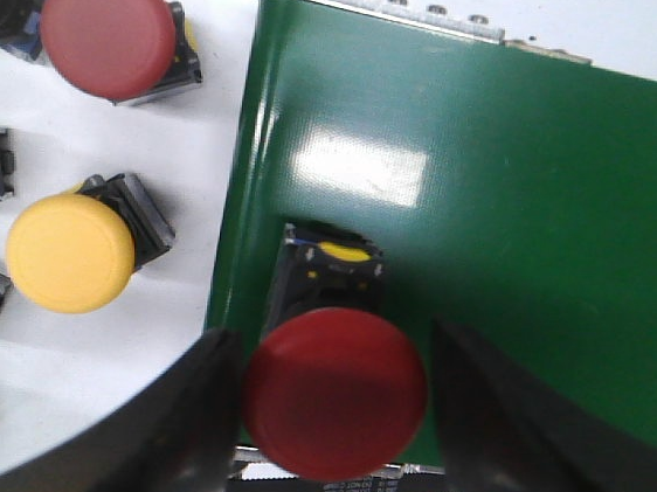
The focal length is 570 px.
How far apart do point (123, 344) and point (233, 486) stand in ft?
0.303

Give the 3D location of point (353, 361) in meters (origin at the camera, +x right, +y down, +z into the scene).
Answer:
(0.005, 0.024, 0.118)

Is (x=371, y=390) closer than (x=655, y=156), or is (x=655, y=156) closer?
(x=371, y=390)

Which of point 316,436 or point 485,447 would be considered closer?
point 485,447

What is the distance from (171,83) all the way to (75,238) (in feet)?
0.237

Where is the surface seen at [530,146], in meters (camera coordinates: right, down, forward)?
(0.068, -0.034, 0.194)

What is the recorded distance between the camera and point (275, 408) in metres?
0.117

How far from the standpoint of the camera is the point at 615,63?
0.260 metres

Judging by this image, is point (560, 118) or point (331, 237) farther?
point (560, 118)

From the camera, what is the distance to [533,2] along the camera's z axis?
9.93 inches

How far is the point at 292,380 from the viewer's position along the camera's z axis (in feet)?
0.384

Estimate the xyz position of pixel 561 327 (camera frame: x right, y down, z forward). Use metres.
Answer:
(0.084, 0.029, 0.207)

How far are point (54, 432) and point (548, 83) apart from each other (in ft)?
0.838

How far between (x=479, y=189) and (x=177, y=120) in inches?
5.22

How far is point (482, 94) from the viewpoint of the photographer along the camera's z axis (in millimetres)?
189

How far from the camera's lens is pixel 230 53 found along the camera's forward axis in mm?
244

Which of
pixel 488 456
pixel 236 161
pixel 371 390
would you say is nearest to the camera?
pixel 488 456

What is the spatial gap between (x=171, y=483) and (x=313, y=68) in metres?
0.135

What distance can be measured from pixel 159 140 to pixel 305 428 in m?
0.168

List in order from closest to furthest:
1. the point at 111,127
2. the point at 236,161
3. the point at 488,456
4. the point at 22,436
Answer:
the point at 488,456
the point at 236,161
the point at 111,127
the point at 22,436

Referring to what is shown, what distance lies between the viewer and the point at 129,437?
7.7cm

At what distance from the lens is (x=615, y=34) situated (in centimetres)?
25.8

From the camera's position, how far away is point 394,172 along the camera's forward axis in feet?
0.627
